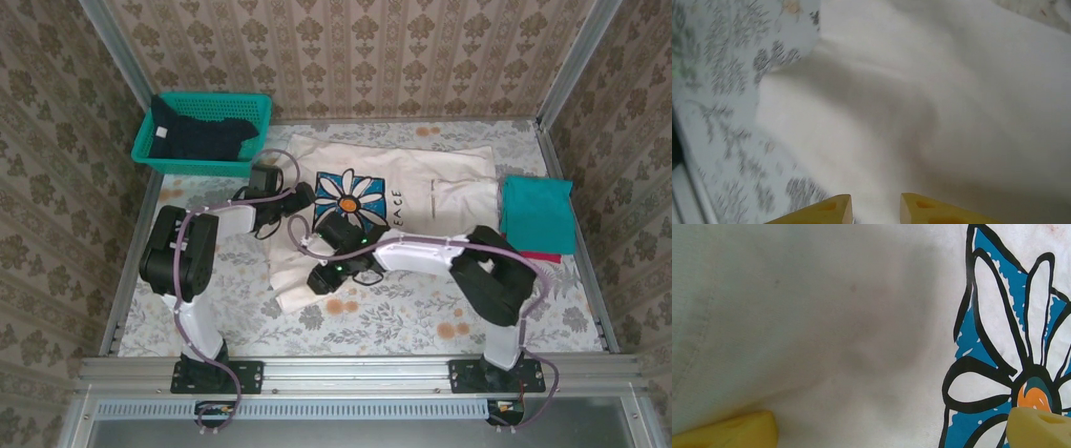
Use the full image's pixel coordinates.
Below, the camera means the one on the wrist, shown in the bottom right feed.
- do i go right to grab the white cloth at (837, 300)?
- Nope
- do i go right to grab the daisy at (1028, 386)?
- Yep
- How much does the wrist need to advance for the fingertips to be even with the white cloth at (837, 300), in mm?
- 35 millimeters
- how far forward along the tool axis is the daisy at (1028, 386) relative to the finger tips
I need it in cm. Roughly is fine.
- 7 centimeters
